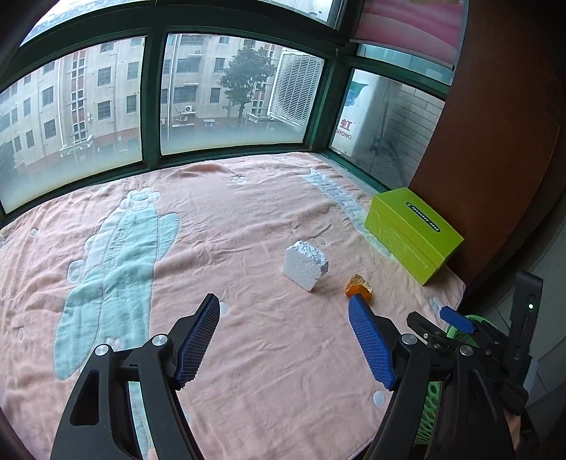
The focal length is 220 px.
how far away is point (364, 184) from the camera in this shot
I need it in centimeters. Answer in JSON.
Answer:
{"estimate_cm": 70.2}
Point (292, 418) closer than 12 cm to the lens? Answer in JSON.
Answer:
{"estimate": false}
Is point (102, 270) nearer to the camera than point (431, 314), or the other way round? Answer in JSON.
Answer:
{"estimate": "point (102, 270)"}
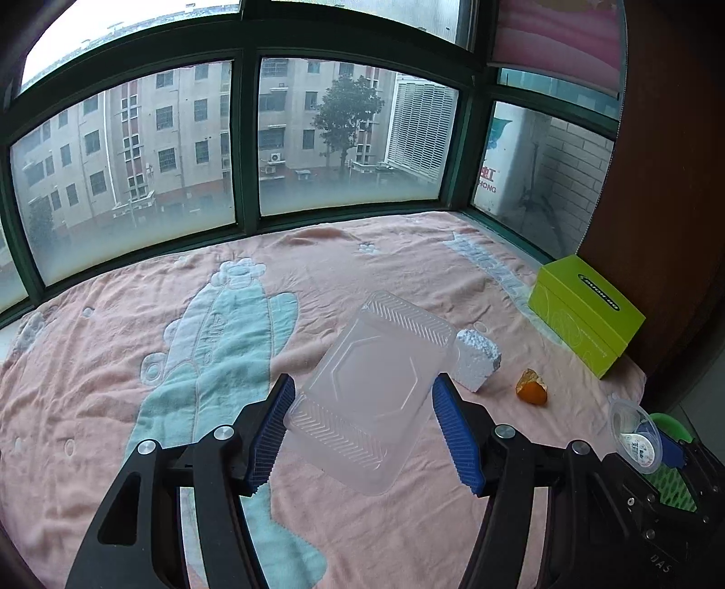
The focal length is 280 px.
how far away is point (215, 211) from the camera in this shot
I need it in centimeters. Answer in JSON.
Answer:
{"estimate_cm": 53.5}
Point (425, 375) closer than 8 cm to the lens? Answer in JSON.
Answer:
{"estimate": false}
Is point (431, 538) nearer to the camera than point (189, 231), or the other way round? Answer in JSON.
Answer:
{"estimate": "point (431, 538)"}
